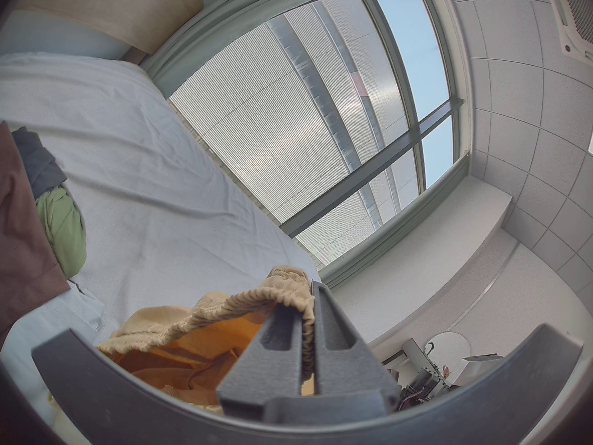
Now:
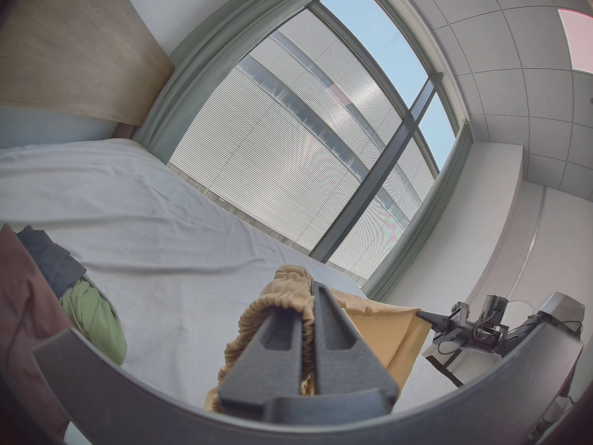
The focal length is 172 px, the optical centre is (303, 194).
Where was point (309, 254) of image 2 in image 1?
[279, 225]
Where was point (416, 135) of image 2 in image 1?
[416, 148]
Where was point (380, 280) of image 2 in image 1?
[337, 270]
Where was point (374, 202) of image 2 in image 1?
[356, 196]
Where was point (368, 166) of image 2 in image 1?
[362, 161]
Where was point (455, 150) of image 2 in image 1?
[448, 175]
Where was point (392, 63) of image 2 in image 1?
[419, 74]
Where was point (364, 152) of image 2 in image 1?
[363, 148]
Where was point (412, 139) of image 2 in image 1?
[411, 150]
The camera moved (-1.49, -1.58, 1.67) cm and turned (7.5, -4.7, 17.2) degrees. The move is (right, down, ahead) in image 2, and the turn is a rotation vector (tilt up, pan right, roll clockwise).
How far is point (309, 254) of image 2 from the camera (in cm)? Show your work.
Match in image 1: (279, 225)
Lens distortion: small
Without the rotation = (279, 225) rotated by (-7.5, 4.7, -17.2) degrees = (306, 252)
Disparity in x = 306 − 309 = -3 px, too small to triangulate
Depth ≈ 149.5 cm
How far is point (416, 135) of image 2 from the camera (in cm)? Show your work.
Match in image 1: (416, 148)
Lens distortion: too large to triangulate
Depth ≈ 157.7 cm
